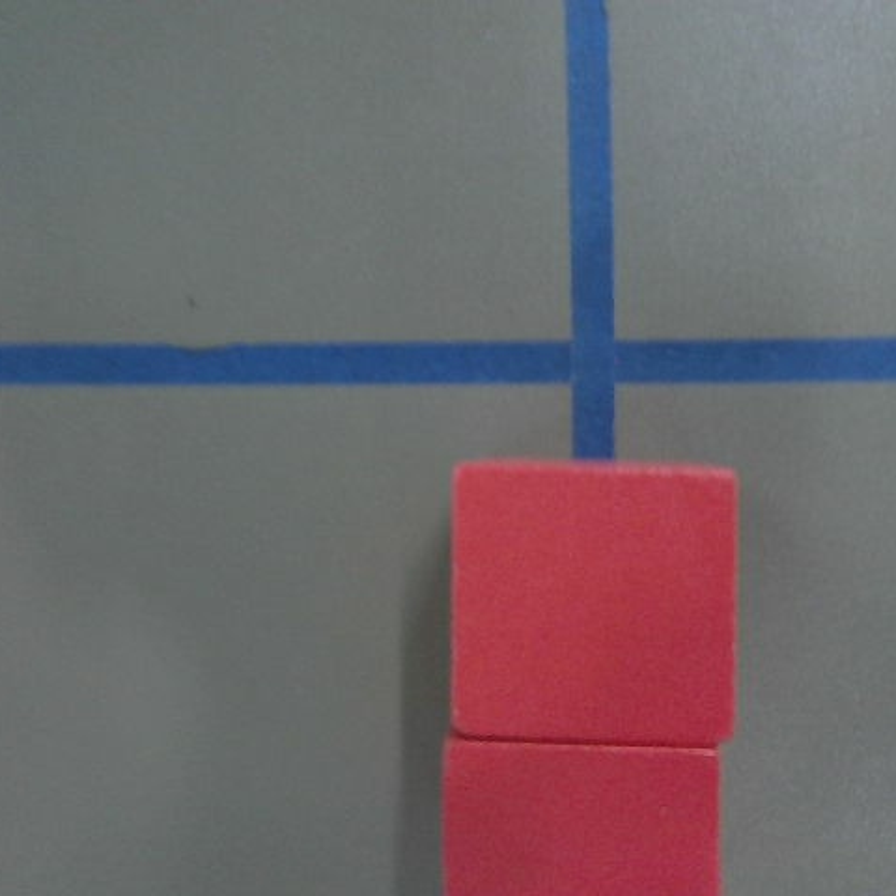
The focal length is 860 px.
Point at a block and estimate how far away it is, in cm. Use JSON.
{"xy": [592, 568], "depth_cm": 15.6}
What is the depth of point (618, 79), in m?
0.20
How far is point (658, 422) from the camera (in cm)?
20.2
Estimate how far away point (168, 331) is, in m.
0.21
